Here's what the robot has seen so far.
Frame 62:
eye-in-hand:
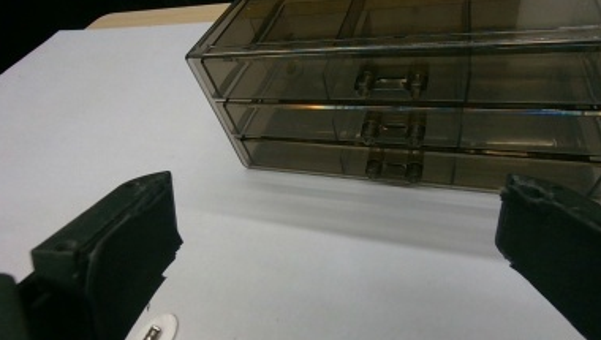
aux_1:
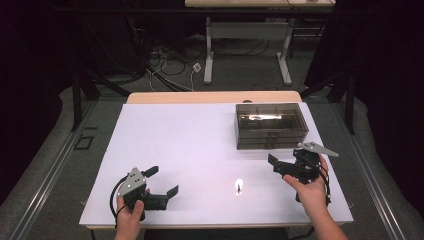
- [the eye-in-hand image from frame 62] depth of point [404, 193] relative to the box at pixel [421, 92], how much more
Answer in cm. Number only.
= 6.4
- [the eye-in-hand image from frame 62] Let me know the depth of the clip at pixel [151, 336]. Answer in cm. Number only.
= 20.6
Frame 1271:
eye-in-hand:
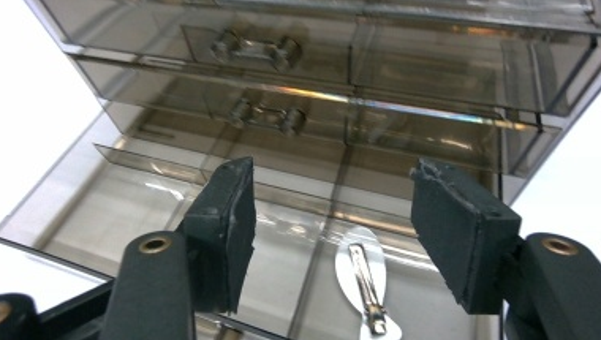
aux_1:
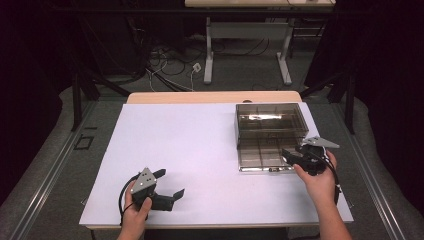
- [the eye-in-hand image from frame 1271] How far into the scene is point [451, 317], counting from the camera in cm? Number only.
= 15.0
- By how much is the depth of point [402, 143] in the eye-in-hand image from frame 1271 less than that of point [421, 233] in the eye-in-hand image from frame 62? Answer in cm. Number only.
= 5.4
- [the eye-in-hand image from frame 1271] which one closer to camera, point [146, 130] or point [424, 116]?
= point [424, 116]
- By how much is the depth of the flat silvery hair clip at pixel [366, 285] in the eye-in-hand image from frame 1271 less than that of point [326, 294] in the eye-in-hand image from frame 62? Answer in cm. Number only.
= 3.9
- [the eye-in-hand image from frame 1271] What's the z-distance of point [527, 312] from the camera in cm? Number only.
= 6.4
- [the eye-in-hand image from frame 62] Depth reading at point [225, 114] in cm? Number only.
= 22.9
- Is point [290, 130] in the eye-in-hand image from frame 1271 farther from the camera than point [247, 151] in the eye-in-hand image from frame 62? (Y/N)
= N
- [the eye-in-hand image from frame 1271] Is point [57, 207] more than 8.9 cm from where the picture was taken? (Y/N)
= Y
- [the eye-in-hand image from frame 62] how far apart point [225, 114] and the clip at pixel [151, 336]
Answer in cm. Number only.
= 14.3
